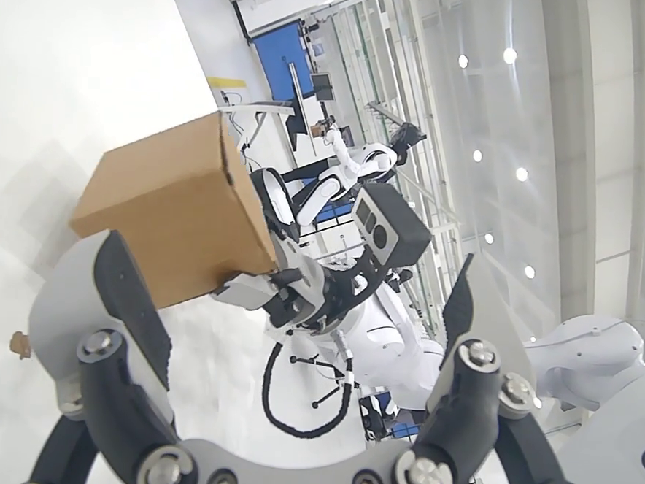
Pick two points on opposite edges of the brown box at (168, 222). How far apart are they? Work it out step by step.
True size: about 10.6 cm
Opposite edges: (138, 141), (195, 296)
Apparent size = sqrt((195 - 138)^2 + (296 - 141)^2) = 165 px
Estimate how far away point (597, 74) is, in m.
3.487
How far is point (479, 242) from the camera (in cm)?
597.0
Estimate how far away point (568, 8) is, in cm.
362.9
